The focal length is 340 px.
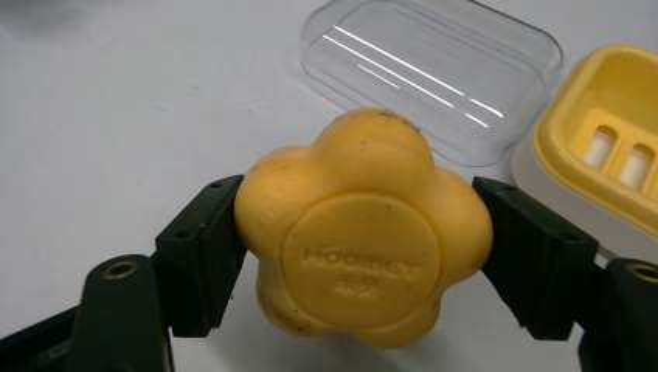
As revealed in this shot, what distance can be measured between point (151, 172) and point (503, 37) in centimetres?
22.4

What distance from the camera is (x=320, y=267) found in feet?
0.242

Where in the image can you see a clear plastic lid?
(433, 76)

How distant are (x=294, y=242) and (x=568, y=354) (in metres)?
0.123

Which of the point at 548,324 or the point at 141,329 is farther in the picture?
the point at 548,324

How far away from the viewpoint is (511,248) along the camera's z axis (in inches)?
3.12

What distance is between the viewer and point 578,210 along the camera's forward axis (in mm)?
132

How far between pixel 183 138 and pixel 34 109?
8.6 cm

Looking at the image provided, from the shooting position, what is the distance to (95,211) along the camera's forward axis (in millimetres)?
151

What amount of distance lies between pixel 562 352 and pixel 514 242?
0.082 meters

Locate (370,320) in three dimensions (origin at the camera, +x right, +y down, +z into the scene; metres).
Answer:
(0.010, 0.031, 0.078)

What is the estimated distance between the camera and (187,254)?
6.6 cm

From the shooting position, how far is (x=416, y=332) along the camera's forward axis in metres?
0.080

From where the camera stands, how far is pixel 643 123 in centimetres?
16.6

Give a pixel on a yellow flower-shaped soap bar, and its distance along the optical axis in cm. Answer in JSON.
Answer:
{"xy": [362, 233], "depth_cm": 7.0}

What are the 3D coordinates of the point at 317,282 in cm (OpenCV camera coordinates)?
(-0.2, 2.2, 7.5)

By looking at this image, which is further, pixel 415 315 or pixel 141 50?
pixel 141 50

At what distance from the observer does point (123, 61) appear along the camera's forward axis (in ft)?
0.653

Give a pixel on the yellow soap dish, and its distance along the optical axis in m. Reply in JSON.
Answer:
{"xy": [613, 155], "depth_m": 0.161}

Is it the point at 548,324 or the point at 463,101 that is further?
the point at 463,101
